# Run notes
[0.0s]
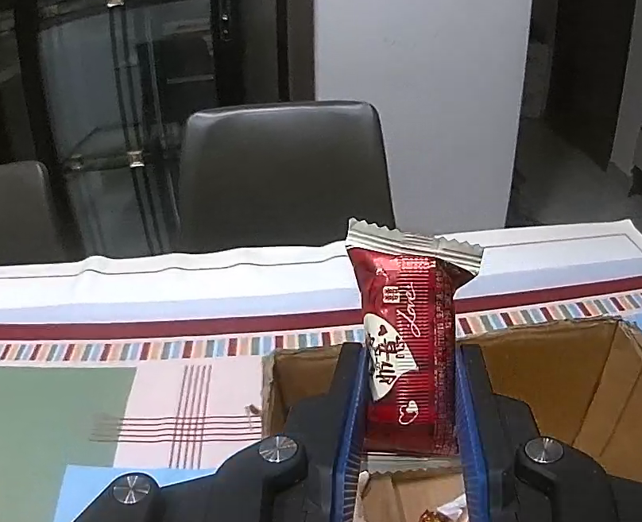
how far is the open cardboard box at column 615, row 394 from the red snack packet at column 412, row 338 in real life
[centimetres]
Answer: 26.3
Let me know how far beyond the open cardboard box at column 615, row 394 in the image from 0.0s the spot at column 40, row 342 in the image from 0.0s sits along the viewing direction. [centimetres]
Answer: 22.8
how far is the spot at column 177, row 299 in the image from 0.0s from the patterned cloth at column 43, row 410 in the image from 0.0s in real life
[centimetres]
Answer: 21.3
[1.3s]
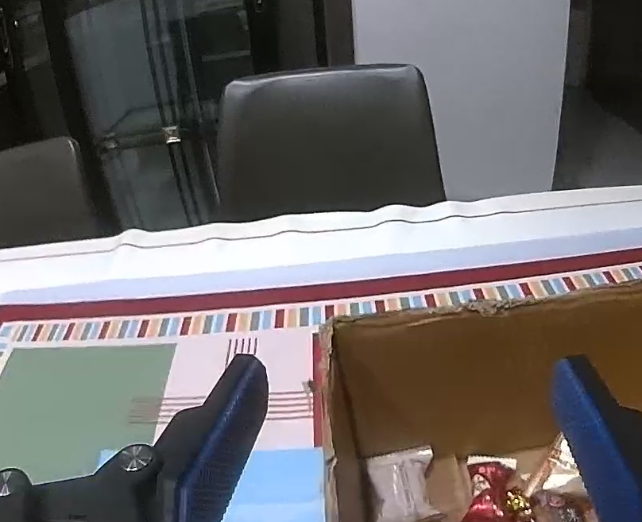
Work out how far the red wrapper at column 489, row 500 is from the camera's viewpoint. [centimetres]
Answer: 26.8
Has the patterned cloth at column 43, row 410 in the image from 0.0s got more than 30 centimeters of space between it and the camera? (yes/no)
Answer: yes
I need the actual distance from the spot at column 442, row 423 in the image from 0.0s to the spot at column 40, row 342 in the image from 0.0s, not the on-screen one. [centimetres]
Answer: 55.3
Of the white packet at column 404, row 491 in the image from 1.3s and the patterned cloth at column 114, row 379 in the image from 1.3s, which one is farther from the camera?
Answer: patterned cloth
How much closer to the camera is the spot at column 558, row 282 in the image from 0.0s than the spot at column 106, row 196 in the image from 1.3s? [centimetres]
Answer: 103.3
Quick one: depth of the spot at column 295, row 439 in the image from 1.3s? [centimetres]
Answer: 36.1
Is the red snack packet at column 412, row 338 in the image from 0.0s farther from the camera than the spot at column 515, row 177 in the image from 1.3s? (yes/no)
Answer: no
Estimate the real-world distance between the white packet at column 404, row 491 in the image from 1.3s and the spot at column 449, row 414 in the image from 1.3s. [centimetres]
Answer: 5.6
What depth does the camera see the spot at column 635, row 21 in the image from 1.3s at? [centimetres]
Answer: 223.5
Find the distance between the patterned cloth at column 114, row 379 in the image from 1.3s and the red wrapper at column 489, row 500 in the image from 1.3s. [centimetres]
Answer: 34.4
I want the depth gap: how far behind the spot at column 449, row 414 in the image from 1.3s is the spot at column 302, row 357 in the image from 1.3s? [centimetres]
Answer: 14.6
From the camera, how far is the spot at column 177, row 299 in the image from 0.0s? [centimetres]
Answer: 57.3
